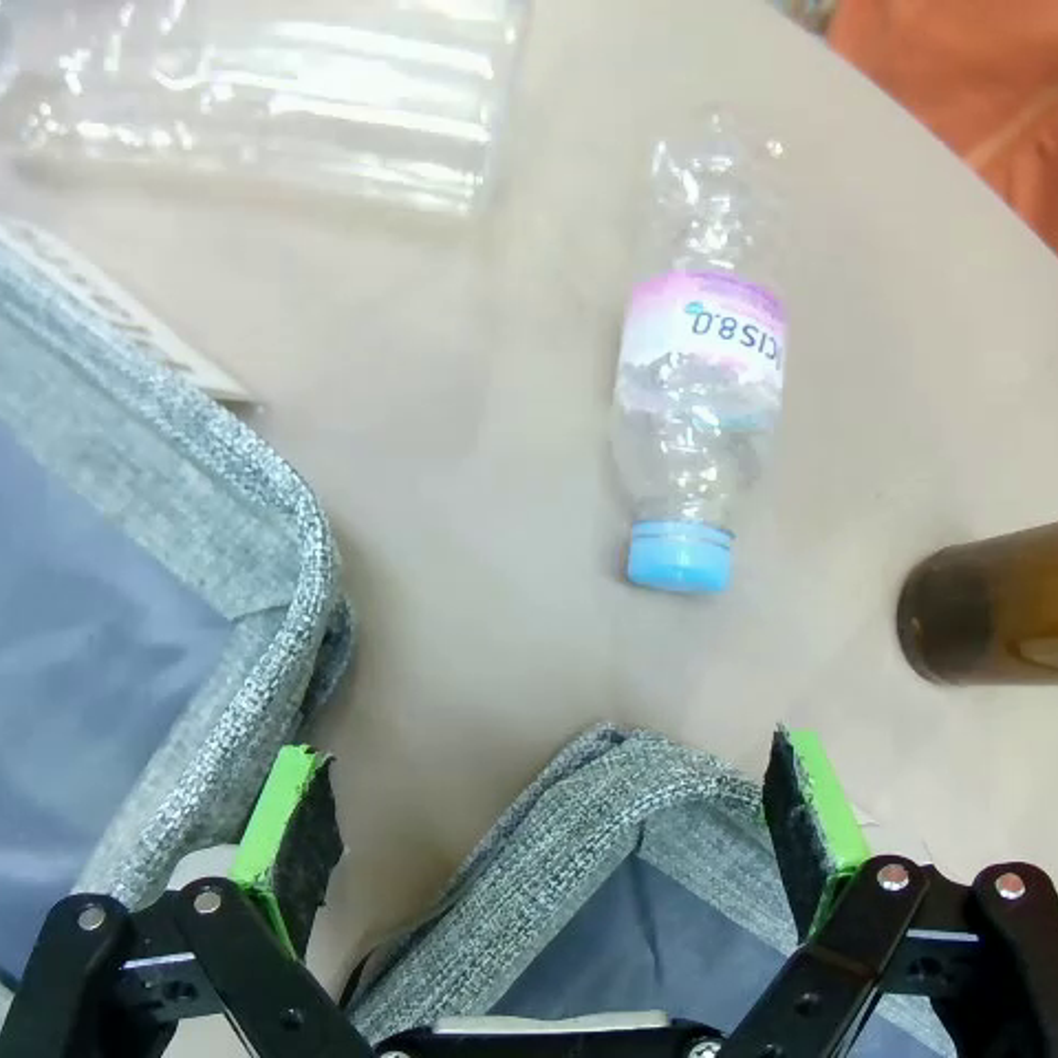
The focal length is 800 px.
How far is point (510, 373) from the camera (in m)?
0.279
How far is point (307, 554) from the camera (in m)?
0.167
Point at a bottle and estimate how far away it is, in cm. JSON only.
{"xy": [699, 373], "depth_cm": 26.4}
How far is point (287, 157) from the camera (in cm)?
27.7
